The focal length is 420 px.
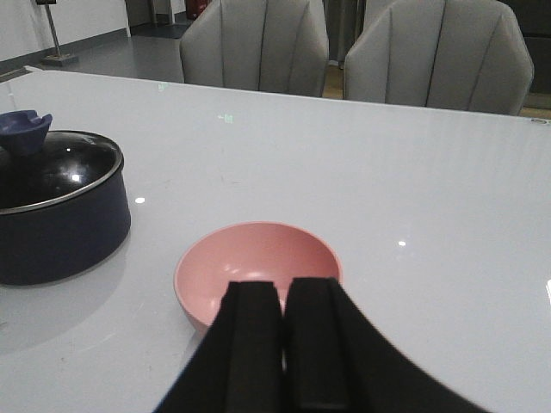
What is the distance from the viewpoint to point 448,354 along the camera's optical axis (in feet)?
1.13

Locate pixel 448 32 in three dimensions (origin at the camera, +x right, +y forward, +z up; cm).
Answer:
(44.2, 111.2, 43.2)

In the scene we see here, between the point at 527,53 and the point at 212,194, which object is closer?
the point at 212,194

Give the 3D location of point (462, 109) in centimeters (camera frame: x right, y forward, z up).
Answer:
(48.7, 112.7, 23.3)

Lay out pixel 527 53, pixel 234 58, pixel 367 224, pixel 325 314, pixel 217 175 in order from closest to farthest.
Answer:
pixel 325 314, pixel 367 224, pixel 217 175, pixel 527 53, pixel 234 58

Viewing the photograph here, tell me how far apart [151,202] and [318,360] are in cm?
49.5

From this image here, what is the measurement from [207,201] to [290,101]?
1.320ft

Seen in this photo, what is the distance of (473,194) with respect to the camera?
557 mm

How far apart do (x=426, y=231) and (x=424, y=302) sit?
0.12m

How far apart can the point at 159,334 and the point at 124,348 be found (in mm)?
29

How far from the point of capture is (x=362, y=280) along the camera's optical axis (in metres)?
0.42

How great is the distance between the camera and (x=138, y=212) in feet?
1.72

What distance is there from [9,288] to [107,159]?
155 mm

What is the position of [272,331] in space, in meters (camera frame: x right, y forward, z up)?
(-0.001, 0.088, -0.028)

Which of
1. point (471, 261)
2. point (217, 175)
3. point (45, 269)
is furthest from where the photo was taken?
point (217, 175)

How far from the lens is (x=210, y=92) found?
93.4cm

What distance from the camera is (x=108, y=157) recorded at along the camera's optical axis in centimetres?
44.2

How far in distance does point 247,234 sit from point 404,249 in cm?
17.6

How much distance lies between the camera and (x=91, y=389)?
0.32m

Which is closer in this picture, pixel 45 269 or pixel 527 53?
pixel 45 269

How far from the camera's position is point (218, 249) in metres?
0.39

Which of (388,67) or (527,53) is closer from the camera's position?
(527,53)

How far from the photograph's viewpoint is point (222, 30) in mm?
1260
